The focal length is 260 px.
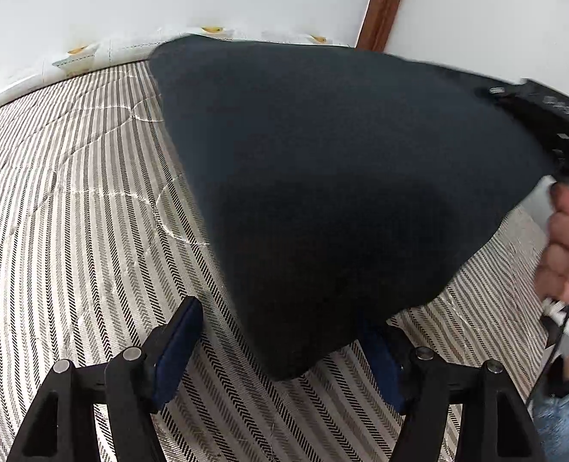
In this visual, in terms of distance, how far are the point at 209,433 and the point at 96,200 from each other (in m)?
0.155

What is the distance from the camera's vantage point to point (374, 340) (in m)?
0.086

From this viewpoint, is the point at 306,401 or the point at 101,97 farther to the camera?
the point at 101,97

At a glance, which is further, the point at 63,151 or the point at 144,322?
the point at 63,151

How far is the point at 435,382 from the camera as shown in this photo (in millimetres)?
56

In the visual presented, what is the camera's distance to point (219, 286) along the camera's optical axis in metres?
0.130

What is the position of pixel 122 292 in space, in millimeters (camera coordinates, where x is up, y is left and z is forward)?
(-31, 82, 113)

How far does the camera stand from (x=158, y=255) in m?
0.132

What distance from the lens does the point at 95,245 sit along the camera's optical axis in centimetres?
12.4

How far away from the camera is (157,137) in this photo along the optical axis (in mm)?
196

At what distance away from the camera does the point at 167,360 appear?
70 mm

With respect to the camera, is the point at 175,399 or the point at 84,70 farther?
the point at 84,70

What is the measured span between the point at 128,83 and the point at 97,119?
0.335 feet

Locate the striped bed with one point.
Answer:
[46, 214]

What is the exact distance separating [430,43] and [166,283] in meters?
0.722

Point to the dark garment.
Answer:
(346, 175)

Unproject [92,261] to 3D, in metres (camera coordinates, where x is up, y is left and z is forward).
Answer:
(-0.017, 0.107, 0.118)

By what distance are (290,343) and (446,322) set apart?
112mm

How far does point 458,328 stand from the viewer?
140 millimetres
